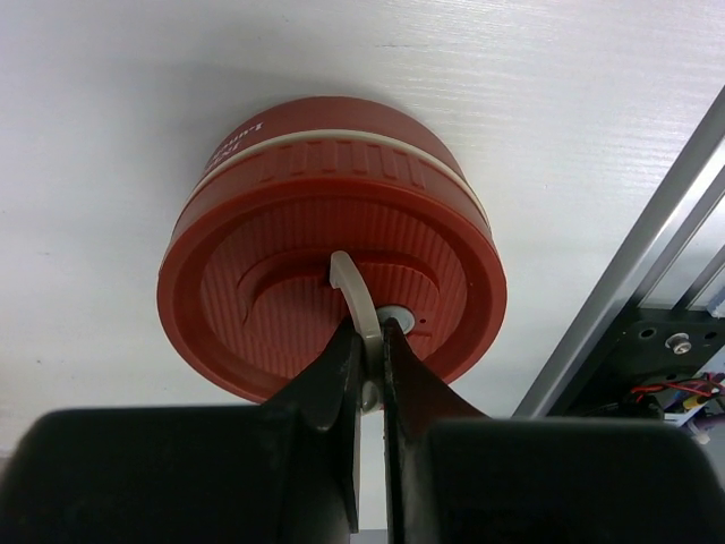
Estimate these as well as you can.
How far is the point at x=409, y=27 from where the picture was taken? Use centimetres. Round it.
15 cm.

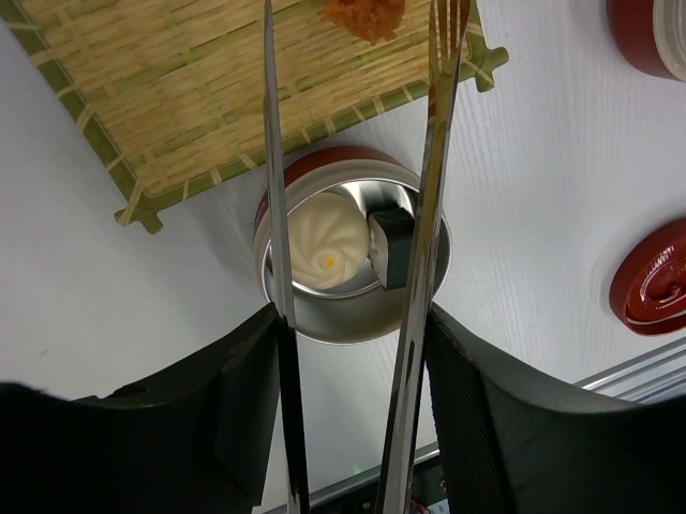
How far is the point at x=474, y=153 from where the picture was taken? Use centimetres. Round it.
28 cm.

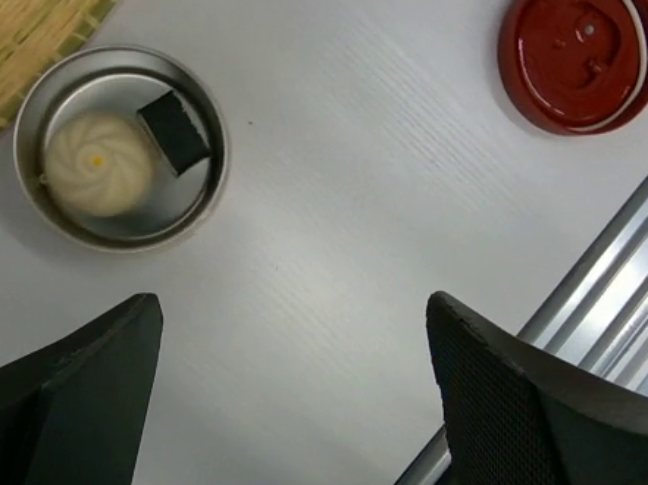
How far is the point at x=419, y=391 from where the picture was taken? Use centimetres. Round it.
40 cm.

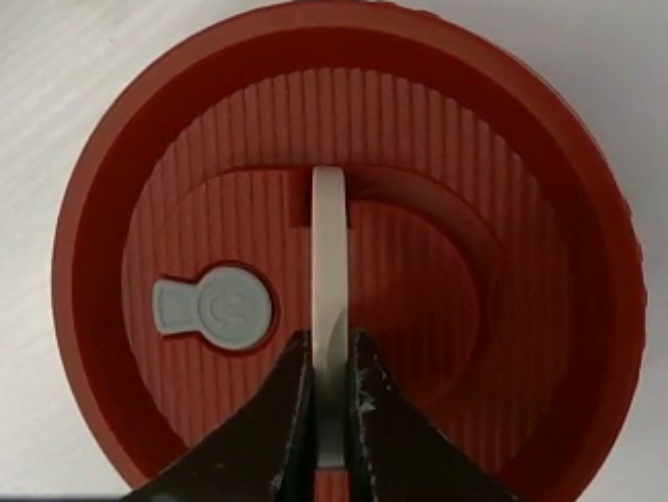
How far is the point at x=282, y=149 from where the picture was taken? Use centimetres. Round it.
15 cm.

